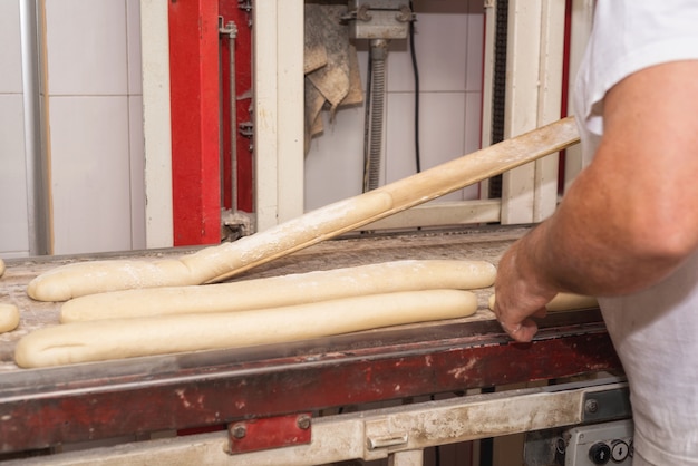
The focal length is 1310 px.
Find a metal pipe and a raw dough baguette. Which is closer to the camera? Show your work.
Metal pipe: pixel (233, 117), depth ≈ 202.8 cm
Raw dough baguette: pixel (235, 327), depth ≈ 148.7 cm
Compare the depths: 148.7 < 202.8
Answer: raw dough baguette
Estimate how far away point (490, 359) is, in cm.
151.3
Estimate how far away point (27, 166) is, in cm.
221.3
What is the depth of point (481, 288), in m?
1.73
